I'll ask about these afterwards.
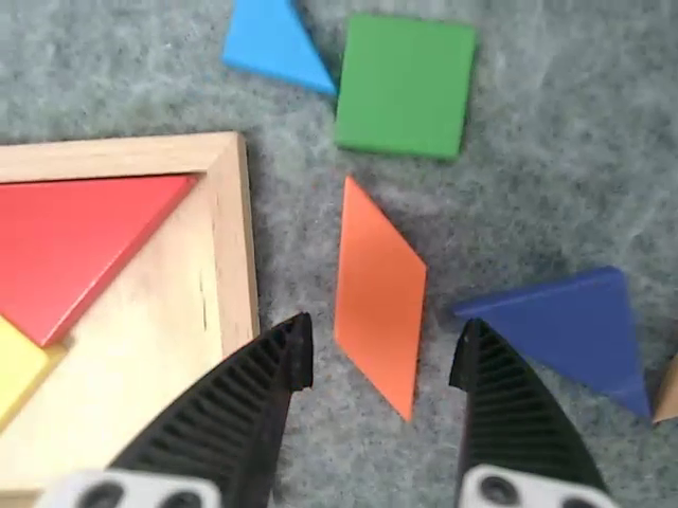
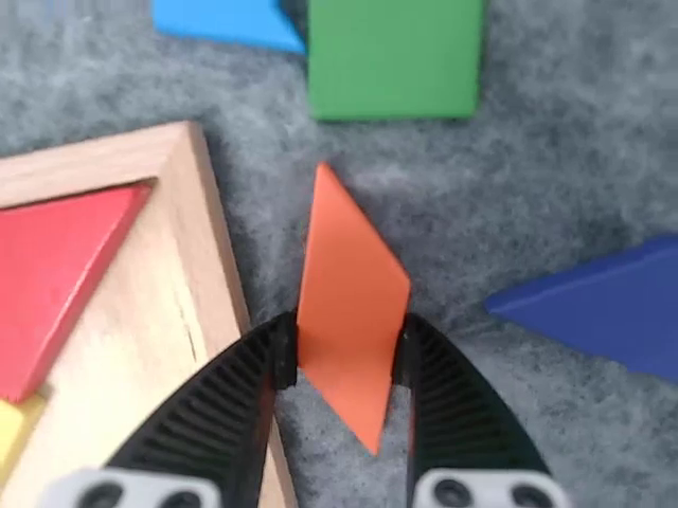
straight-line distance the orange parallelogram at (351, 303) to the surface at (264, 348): 2.2 cm
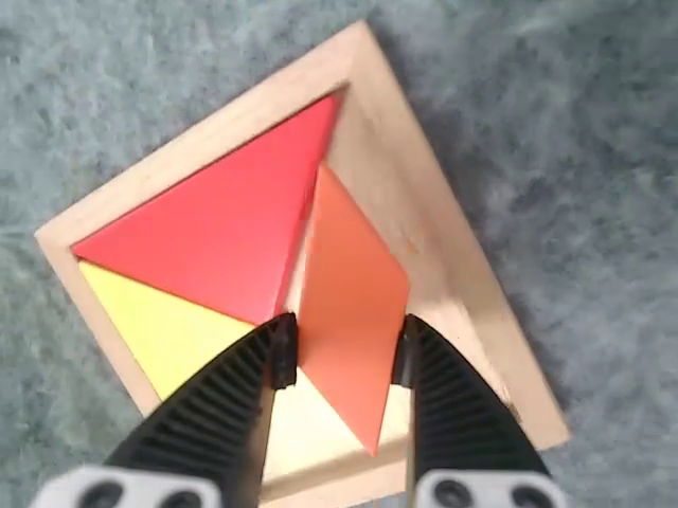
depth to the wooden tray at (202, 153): 13.3 cm
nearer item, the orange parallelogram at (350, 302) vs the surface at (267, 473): the orange parallelogram at (350, 302)
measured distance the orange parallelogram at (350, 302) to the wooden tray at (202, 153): 6.0 cm
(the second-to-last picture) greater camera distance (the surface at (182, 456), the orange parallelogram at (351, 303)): the orange parallelogram at (351, 303)
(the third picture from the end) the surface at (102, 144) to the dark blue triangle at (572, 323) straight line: 14.4 cm
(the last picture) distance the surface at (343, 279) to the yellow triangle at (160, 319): 6.9 cm
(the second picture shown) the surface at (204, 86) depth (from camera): 11.1 cm
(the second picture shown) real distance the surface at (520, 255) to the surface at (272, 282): 6.2 cm
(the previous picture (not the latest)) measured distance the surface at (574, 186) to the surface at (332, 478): 10.0 cm
